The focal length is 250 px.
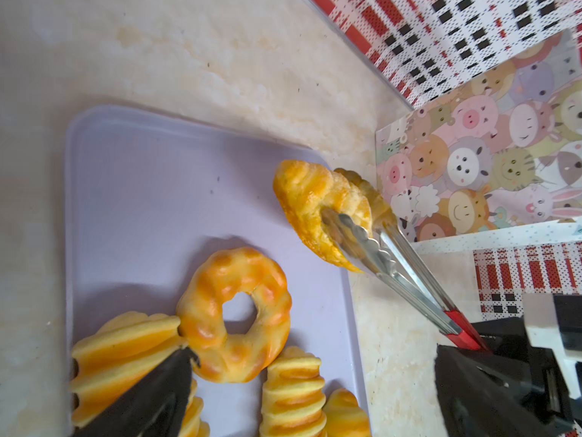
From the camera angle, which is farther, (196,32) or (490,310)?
(490,310)

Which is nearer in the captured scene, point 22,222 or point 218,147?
point 22,222

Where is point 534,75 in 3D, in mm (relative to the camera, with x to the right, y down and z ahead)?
(294, -161, 281)

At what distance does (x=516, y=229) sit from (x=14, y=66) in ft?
1.586

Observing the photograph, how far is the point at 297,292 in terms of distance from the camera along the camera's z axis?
289 millimetres

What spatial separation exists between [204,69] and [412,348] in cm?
48.0

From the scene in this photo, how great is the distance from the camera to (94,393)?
151 millimetres

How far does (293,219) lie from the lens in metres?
0.209

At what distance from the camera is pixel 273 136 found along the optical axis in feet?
1.032

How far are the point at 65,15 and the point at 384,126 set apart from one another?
1.510ft

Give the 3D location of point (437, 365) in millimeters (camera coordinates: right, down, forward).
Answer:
(53, 49, 87)

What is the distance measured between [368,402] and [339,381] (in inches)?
2.73

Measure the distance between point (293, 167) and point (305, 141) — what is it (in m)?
0.166

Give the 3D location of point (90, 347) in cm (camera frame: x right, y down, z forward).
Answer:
(-11.3, 6.9, 15.7)

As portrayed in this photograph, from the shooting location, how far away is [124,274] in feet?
0.656

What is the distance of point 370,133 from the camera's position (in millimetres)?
461

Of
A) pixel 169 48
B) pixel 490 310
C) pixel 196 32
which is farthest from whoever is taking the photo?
pixel 490 310

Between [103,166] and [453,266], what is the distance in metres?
0.682

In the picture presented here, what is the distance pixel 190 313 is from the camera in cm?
19.9

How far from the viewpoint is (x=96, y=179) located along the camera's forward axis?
20.1 cm

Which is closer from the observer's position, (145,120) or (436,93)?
(145,120)

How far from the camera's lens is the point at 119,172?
0.211 m

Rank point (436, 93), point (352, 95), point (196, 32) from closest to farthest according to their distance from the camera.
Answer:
point (196, 32), point (352, 95), point (436, 93)
